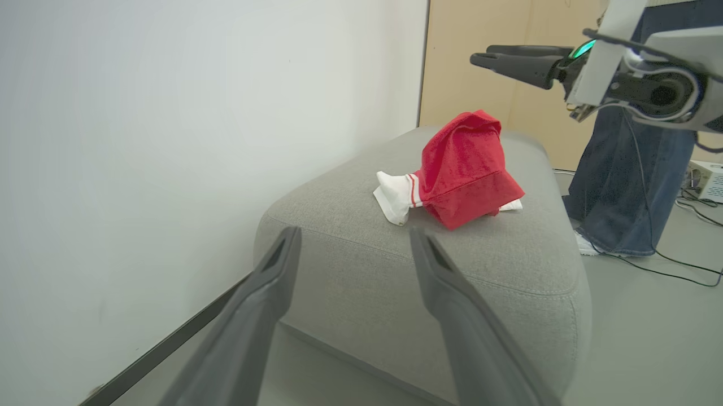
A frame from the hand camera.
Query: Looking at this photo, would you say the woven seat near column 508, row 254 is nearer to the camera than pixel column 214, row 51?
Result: Yep.
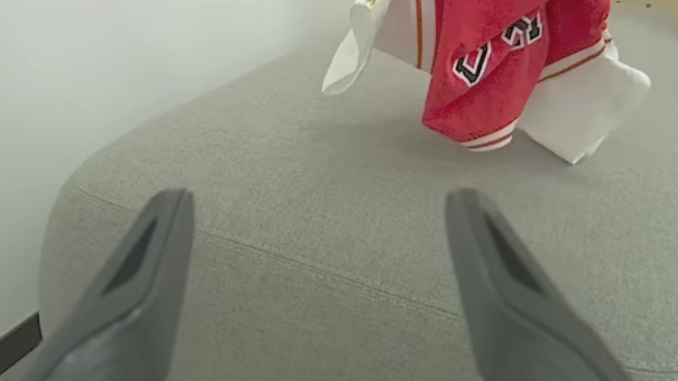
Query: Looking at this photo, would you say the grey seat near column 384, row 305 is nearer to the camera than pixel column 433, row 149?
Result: Yep.
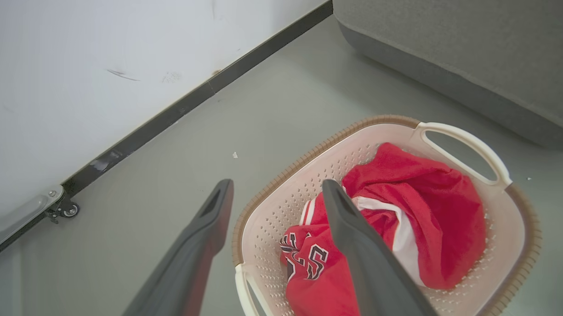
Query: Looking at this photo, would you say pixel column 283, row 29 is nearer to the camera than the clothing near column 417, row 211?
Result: Nope.
